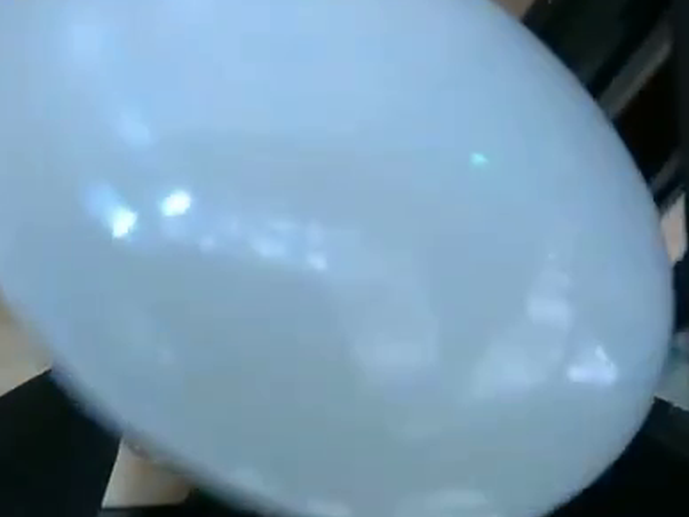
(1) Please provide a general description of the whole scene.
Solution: A rounded, pale white object fills most of the view, with bright reflections on its surface. Dark shapes and patches of beige are partly visible behind it around the edges.
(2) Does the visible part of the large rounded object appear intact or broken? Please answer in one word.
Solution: Intact
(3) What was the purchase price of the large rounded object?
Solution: The photo cannot show this.
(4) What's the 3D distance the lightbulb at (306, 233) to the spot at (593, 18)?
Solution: 108 mm
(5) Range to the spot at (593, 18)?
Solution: 135 mm
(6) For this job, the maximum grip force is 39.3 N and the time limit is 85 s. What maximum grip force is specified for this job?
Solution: 39.3 N
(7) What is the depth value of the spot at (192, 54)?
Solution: 58 mm
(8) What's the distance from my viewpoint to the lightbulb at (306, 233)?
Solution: 58 mm
